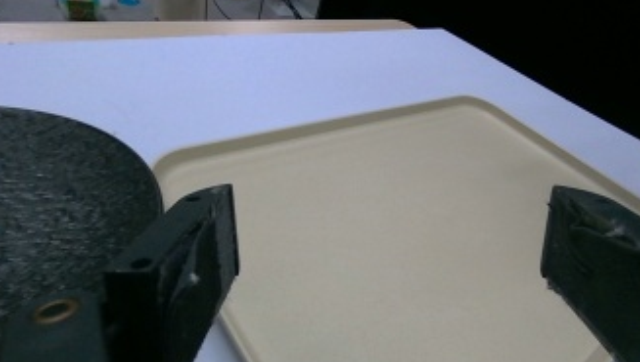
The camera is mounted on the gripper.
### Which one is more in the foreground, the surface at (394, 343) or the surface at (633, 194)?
surface at (394, 343)

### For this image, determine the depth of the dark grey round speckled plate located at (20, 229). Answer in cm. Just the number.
23.0

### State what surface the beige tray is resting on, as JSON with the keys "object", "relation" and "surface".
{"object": "beige tray", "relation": "on", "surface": "white tabletop"}

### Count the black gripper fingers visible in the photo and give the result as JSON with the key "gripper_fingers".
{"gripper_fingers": 2}

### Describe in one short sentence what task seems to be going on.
An open gripper is hovering over the table, but the exact task isn't clear.

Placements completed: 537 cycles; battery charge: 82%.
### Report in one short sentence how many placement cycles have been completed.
537 placement cycles have been completed.

